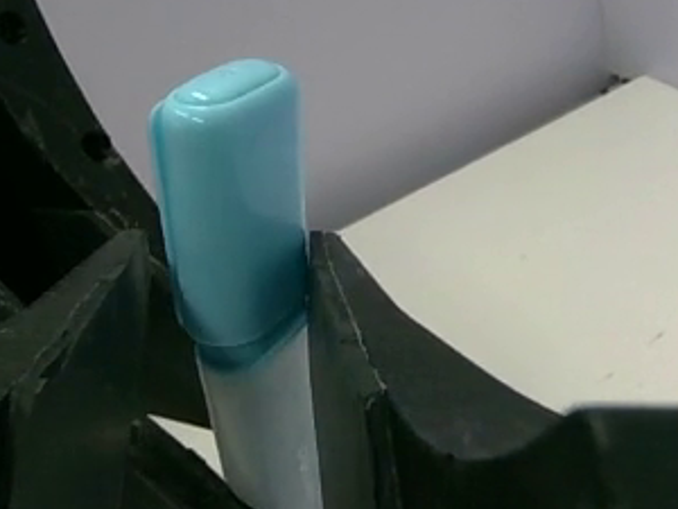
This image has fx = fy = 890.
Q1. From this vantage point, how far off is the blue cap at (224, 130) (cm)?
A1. Its depth is about 12.7 cm.

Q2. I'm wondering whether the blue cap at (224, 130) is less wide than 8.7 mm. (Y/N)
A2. N

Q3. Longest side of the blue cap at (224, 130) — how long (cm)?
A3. 4.8 cm, roughly.

